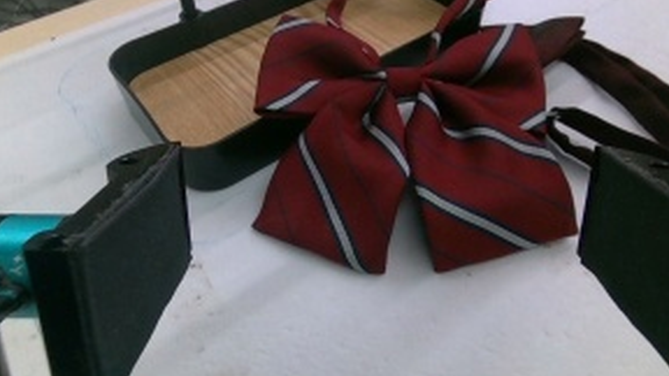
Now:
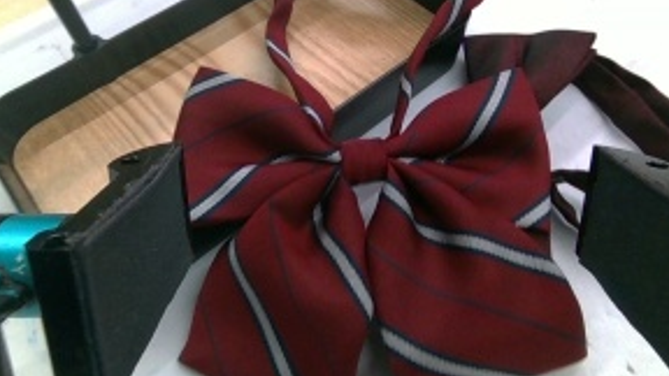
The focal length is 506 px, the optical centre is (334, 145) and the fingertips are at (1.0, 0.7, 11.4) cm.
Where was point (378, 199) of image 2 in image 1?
[414, 105]
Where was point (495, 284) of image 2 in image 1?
[505, 161]
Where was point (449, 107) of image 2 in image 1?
[467, 46]
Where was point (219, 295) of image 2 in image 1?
[289, 173]
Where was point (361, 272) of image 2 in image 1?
[402, 150]
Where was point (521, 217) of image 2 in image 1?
[524, 122]
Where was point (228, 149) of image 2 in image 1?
[300, 68]
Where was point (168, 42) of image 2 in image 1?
[247, 24]
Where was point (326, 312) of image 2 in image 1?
[375, 174]
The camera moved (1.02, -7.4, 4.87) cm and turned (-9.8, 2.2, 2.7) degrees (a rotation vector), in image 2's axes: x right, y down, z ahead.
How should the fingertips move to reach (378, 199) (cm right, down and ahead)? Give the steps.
Same point in image 1: (414, 105)
Lens distortion: small
With the camera's turn undone = (414, 105) rotated by (9.8, -2.2, -2.7) degrees = (392, 13)
Parallax in y = 13 − 199 = -186 px
Pixels from centre = 13 − 145 = -132 px
Depth = (focal length × move down − pixels from centre × move ahead) / parallax = (506 × (-7.4) − (-132) × 4.87) / (-186) = (-3744.4 − (-642.84)) / (-186) = -3101.56 / (-186) = 16.7 cm
Right of the camera = (x − centre x) × depth / focal length = (378 − 334) × 16.7 / 506 = 1.5 cm
Down from the camera = (y − centre y) × depth / focal length = (199 − 145) × 16.7 / 506 = 1.8 cm
Offset = (right, down, depth) − fingertips = (1.5, 1.8, 16.7) − (1.0, 0.7, 11.4) = (0.5, 1.1, 5.3) cm
Would the fingertips close on that exact spot? no
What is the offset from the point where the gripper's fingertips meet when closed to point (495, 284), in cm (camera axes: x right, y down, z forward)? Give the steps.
Same point in image 1: (505, 161)
Lens distortion: small
With the camera's turn undone = (505, 161) rotated by (9.8, -2.2, -2.7) degrees = (484, 67)
Parallax in y = 67 − 284 = -217 px
Pixels from centre = 67 − 145 = -78 px
Depth = (focal length × move down − pixels from centre × move ahead) / parallax = (506 × (-7.4) − (-78) × 4.87) / (-217) = (-3744.4 − (-379.86)) / (-217) = -3364.54 / (-217) = 15.5 cm
Right of the camera = (x − centre x) × depth / focal length = (495 − 334) × 15.5 / 506 = 4.9 cm
Down from the camera = (y − centre y) × depth / focal length = (284 − 145) × 15.5 / 506 = 4.3 cm
Offset = (right, down, depth) − fingertips = (4.9, 4.3, 15.5) − (1.0, 0.7, 11.4) = (3.9, 3.6, 4.1) cm
Would the fingertips close on that exact spot? no
